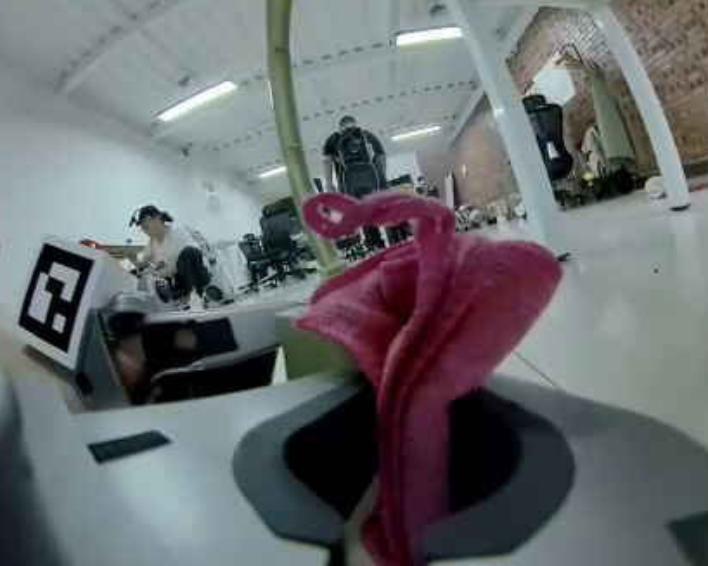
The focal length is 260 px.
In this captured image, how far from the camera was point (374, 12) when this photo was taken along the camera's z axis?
2.154 m

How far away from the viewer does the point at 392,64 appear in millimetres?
3238

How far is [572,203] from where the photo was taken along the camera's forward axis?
1.952m

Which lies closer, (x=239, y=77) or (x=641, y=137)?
(x=641, y=137)

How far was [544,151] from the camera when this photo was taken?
174.9 centimetres

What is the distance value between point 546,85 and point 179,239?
3788mm

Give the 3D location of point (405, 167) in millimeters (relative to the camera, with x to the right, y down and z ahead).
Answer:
(1145, -2660, 5500)

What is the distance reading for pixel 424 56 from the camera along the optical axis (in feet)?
10.052

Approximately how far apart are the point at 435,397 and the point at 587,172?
8.817 ft

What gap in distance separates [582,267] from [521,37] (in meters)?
4.083

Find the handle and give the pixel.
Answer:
(283, 52)

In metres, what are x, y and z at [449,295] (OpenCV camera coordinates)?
(0.030, 0.004, 0.079)

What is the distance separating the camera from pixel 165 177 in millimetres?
3759

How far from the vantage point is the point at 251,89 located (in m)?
3.171

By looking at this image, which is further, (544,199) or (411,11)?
(411,11)

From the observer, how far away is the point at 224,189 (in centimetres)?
532.2

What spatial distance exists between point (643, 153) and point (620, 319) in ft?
8.663

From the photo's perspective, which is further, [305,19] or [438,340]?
[305,19]
